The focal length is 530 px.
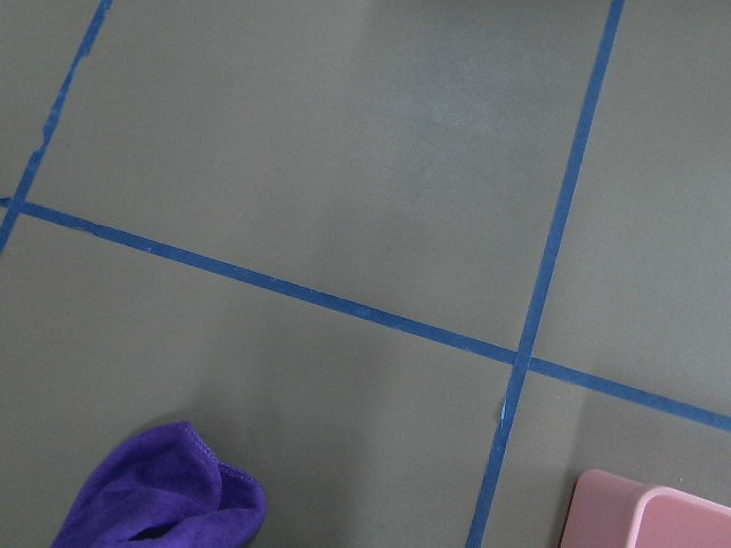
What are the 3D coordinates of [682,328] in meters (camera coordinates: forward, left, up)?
(0.383, -0.229, -0.041)

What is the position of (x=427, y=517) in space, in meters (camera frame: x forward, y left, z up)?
(0.366, -0.042, -0.170)

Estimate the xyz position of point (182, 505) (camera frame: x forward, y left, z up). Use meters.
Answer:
(0.329, 0.115, -0.146)

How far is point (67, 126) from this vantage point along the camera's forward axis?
0.416 m

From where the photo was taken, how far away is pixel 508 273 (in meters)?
0.392

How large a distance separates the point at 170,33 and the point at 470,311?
1.068 feet

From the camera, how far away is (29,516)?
0.371 meters

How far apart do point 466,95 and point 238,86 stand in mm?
181

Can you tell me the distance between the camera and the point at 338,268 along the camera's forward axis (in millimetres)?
395

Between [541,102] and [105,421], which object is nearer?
[105,421]

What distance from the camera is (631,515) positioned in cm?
27.1

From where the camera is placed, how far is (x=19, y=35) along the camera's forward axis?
0.430 m

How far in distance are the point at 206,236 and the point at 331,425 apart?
0.169 m

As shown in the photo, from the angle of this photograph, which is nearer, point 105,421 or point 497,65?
point 105,421

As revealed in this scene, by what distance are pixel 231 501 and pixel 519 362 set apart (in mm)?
225

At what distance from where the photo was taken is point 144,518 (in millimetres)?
298

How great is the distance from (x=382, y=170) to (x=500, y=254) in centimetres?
11.0

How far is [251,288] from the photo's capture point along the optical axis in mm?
393

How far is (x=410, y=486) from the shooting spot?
0.369 metres

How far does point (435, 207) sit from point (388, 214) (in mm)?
36

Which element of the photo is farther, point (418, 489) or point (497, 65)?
point (497, 65)
